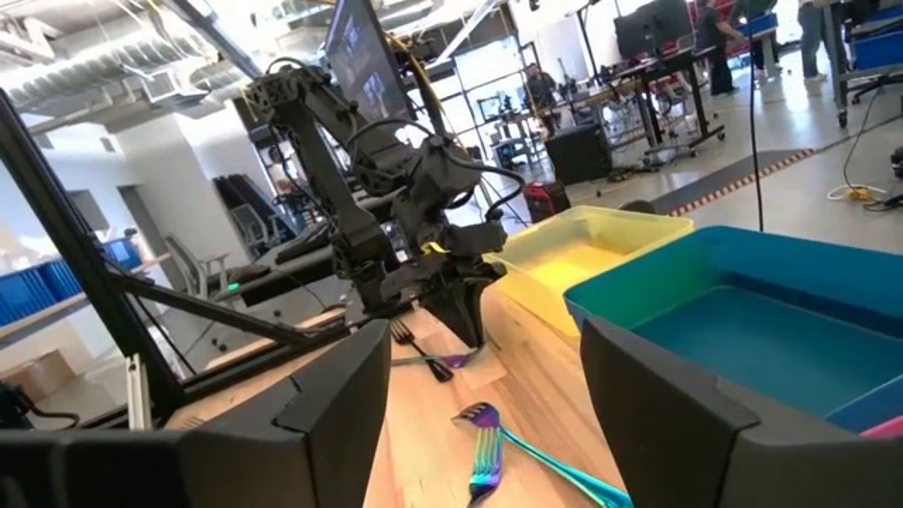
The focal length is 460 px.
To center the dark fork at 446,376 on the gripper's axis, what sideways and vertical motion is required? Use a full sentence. It's 1 centimetre left and 25 centimetres down in the gripper's frame.
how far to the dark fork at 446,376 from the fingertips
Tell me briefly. Distance is 42 centimetres.
